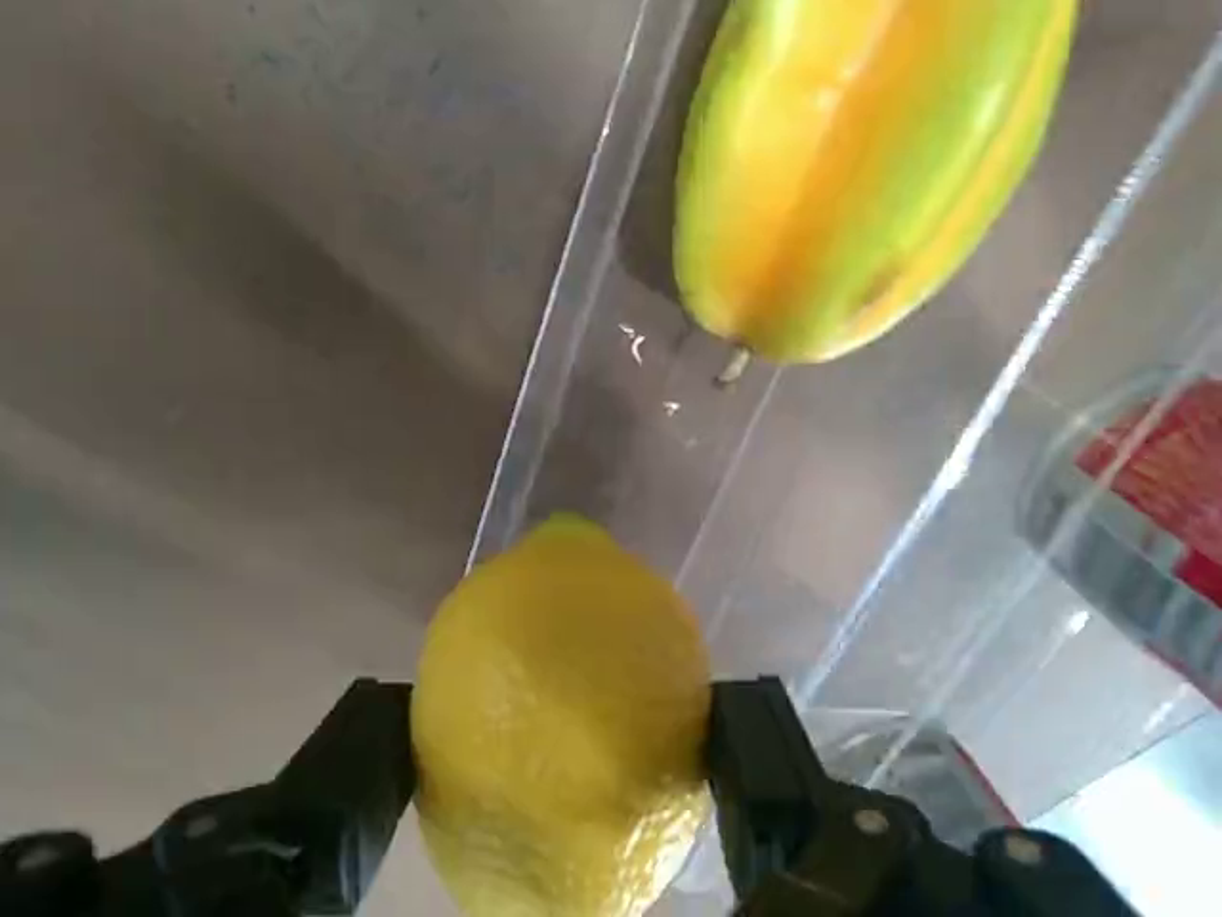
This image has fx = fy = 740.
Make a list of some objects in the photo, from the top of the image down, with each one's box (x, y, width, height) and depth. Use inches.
1. clear plastic container: [472, 0, 750, 820], 10.5 in
2. red metal can: [1020, 373, 202, 332], 5.5 in

